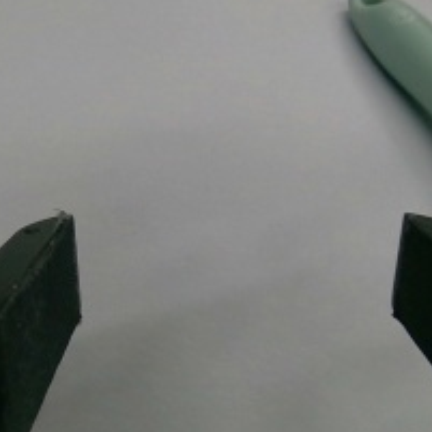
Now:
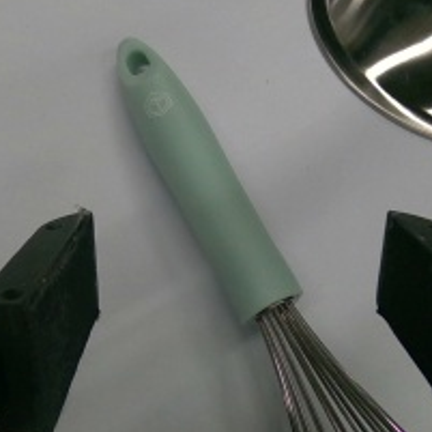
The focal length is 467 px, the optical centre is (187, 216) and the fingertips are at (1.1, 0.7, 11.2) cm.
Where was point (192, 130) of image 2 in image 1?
out of view
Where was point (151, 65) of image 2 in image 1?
out of view
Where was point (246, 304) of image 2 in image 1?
out of view
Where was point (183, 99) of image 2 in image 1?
[419, 16]
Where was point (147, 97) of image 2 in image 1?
[388, 15]
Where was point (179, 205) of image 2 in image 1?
[416, 97]
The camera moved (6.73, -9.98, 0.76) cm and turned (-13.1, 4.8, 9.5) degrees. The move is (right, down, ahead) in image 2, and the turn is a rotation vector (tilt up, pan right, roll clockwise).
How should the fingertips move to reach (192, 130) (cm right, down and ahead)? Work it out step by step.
Match in image 1: out of view, so can't triangulate
Depth ≈ 16.6 cm
Right of the camera = (x - centre x) * depth / focal length = (192 - 187) * 16.6 / 467 = 0.2 cm
Down from the camera = (y - centre y) * depth / focal length = (130 - 216) * 16.6 / 467 = -3.1 cm
Offset = (right, down, depth) - fingertips = (0.2, -3.1, 16.6) - (1.1, 0.7, 11.2) = (-0.9, -3.8, 5.4) cm
Between the fingers? no
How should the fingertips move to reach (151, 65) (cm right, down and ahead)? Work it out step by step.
Match in image 1: out of view, so can't triangulate
Depth ≈ 17.9 cm
Right of the camera = (x - centre x) * depth / focal length = (151 - 187) * 17.9 / 467 = -1.4 cm
Down from the camera = (y - centre y) * depth / focal length = (65 - 216) * 17.9 / 467 = -5.8 cm
Offset = (right, down, depth) - fingertips = (-1.4, -5.8, 17.9) - (1.1, 0.7, 11.2) = (-2.5, -6.5, 6.7) cm
Between the fingers? no
